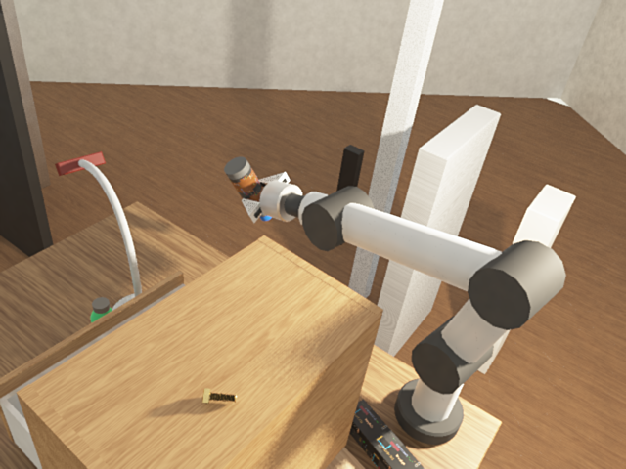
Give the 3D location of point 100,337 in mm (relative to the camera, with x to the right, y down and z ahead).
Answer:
(-363, 176, 960)

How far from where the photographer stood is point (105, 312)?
3.420 ft

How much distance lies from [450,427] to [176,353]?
0.562 meters

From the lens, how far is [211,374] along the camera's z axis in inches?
26.74

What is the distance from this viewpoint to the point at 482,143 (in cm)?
188.5

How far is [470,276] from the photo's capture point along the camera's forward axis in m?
0.825

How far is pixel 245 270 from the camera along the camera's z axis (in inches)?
32.73

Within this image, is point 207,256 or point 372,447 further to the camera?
point 207,256

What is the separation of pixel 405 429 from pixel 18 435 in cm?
64.8

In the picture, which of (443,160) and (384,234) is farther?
(443,160)

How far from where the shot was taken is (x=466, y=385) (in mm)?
2204

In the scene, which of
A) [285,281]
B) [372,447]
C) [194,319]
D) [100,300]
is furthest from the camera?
[100,300]

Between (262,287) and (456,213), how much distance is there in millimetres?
1373

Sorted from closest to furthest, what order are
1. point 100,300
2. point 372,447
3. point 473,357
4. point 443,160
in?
point 473,357, point 372,447, point 100,300, point 443,160

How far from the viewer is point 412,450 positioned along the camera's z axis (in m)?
1.009

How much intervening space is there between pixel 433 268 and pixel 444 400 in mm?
262

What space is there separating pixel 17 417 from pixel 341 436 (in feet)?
1.650

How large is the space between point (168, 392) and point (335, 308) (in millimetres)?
256

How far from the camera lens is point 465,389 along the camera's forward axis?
2.188 meters

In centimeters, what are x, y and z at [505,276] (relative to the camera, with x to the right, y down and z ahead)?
(25.9, 5.6, 75.7)

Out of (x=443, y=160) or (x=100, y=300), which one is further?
(x=443, y=160)

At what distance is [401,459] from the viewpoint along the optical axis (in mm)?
952

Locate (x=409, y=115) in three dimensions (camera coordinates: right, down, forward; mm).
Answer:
(334, -412, 1950)
